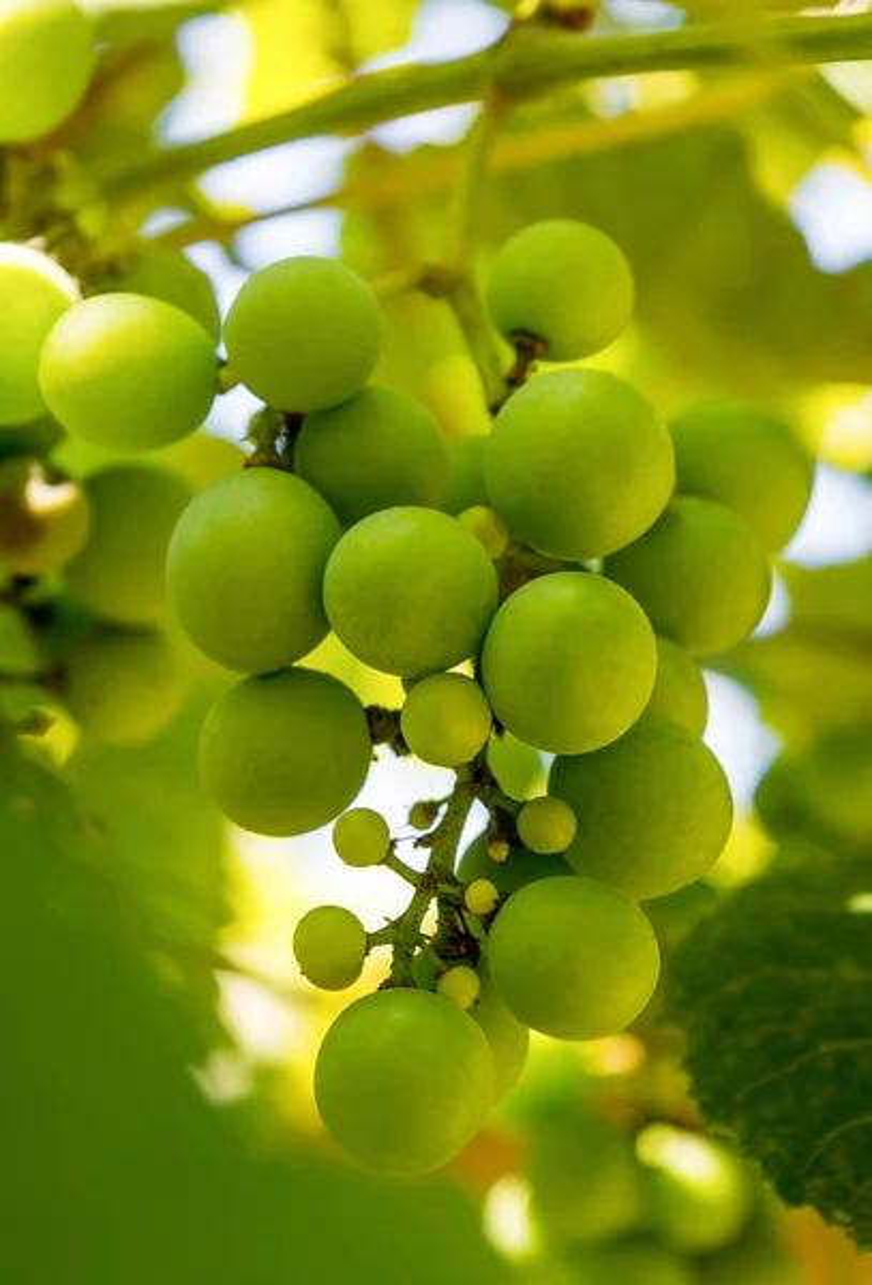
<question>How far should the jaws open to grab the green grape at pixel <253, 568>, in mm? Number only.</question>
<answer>14</answer>
